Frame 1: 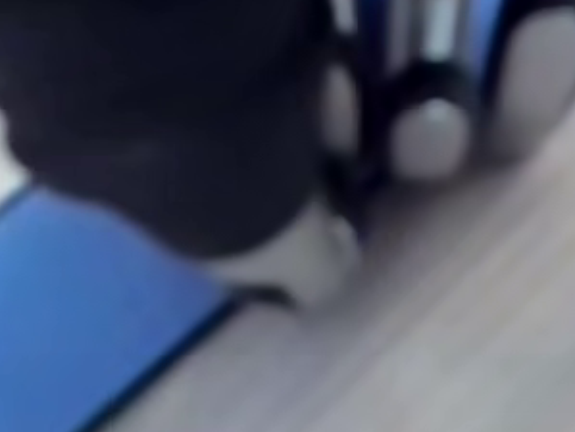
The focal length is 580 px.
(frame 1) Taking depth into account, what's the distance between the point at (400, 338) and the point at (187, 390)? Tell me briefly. Close to 60mm.
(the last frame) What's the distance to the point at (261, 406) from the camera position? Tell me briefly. Approximately 122mm.
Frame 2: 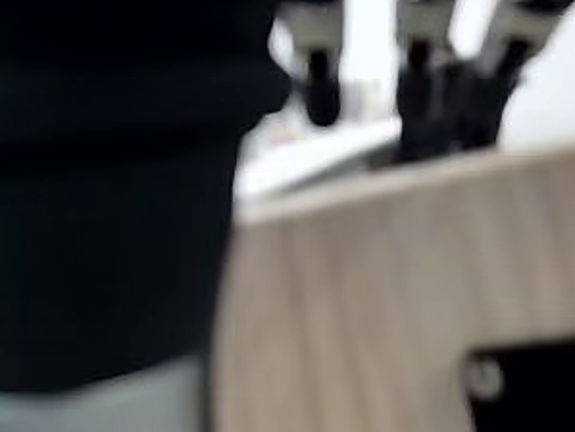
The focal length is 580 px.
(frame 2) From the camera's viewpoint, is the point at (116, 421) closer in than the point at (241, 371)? yes
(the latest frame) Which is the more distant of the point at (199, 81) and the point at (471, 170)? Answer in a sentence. The point at (471, 170) is further away.
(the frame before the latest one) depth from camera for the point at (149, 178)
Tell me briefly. Around 70mm.
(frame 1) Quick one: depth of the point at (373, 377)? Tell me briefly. 106mm.
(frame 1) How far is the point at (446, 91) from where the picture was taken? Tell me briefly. About 104mm from the camera.
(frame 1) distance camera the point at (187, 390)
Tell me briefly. Looks like 143mm.
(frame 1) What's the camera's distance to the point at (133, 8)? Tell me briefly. Estimated at 51mm.
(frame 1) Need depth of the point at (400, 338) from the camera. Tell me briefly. About 109mm.
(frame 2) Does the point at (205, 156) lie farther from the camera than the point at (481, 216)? no
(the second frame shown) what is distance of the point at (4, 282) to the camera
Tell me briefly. Depth: 65mm.
